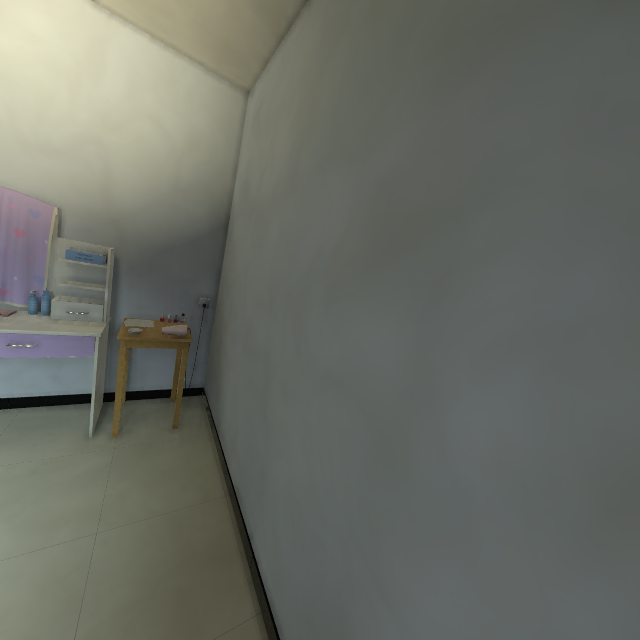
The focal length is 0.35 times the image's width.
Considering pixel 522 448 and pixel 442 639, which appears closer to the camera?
pixel 522 448

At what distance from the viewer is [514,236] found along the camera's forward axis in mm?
437

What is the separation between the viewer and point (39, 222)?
1.617 metres

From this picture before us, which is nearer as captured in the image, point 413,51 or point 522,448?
point 522,448

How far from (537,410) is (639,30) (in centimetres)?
53.5

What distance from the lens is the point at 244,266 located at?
5.720ft

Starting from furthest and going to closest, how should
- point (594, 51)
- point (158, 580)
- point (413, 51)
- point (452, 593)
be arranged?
point (158, 580) → point (413, 51) → point (452, 593) → point (594, 51)

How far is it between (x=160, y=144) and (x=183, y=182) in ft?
0.872

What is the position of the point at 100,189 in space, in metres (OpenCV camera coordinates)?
(-1.530, -0.909, 1.772)

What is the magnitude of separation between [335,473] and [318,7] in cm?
191.3

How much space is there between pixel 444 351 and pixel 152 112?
8.102 feet

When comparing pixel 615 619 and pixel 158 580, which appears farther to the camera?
pixel 158 580

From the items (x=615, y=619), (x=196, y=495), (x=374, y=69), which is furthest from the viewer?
(x=196, y=495)

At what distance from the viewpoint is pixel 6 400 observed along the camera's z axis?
5.913 ft

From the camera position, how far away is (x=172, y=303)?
218.8cm

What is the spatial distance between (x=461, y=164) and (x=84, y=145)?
7.642 ft

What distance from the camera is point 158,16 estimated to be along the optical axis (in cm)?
154.0

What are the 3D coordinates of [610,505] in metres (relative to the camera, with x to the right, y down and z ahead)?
(0.369, 0.236, 0.323)

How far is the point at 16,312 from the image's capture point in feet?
5.351

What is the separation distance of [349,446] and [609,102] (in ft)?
2.717

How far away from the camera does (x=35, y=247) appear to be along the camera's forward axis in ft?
5.378

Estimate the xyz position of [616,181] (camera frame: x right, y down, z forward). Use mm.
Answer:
(401, -187, 344)

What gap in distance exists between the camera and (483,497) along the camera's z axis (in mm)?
440
